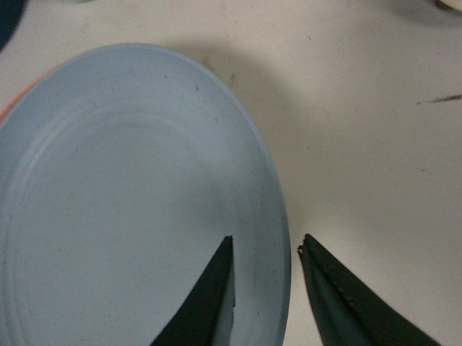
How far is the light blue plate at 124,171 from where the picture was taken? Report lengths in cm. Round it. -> 17 cm
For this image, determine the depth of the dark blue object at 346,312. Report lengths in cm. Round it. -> 7 cm
